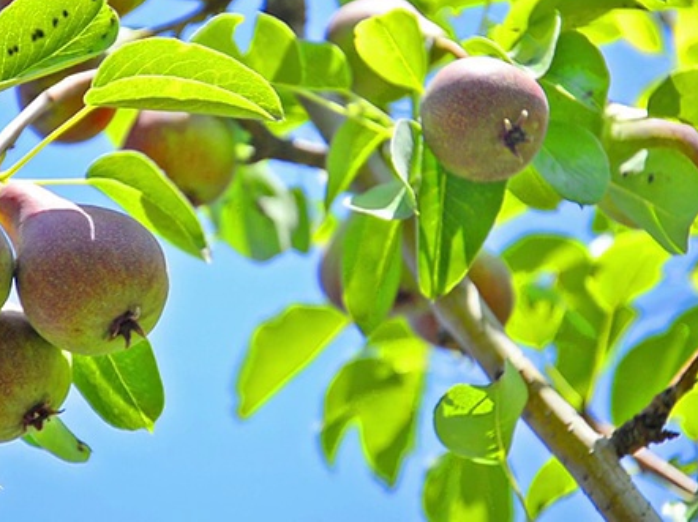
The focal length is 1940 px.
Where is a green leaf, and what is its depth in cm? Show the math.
Position in the image: (182, 81)
Opposite edges: (97, 71), (278, 96)
Apparent size = √((278 - 97)² + (96 - 71)²) = 183 px
Actual size ≈ 6.6 cm
Depth = focal length · actual size / apparent size = 1940 · 6.6 / 183 = 70.0 cm
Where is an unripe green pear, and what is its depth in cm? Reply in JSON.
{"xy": [82, 270], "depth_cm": 67.2}
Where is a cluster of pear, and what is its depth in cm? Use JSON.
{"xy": [54, 289], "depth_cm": 67.2}
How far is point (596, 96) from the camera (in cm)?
80.9
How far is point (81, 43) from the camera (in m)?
0.713
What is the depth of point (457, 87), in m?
0.747
